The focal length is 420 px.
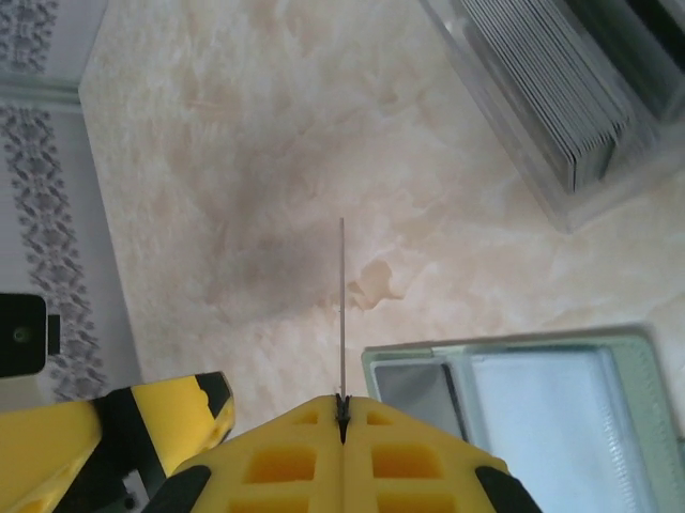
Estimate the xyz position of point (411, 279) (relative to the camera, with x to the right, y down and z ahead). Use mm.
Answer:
(39, 10, 238)

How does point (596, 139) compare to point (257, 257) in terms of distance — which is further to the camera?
point (257, 257)

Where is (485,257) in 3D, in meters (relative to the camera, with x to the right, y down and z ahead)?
(0.069, -0.002, 0.204)

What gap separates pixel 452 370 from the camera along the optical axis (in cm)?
22.0

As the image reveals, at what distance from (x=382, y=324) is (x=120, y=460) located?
16.0cm

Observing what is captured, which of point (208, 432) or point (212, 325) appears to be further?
point (212, 325)

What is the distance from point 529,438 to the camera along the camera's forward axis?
0.630 feet

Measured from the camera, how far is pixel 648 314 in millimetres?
159

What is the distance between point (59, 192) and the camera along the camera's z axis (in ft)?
2.216

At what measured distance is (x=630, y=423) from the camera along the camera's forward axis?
16.1 cm

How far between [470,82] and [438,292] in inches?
4.15

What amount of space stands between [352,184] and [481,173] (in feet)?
0.281

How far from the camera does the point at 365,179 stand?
9.95 inches

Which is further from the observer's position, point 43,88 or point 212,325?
point 43,88

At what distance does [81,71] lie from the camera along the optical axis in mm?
649

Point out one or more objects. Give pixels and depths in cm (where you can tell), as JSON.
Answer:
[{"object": "clear box", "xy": [557, 107]}, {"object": "holder", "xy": [535, 418], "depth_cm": 18.8}]

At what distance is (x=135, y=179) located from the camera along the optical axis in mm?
536

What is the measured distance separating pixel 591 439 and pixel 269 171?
0.857 feet
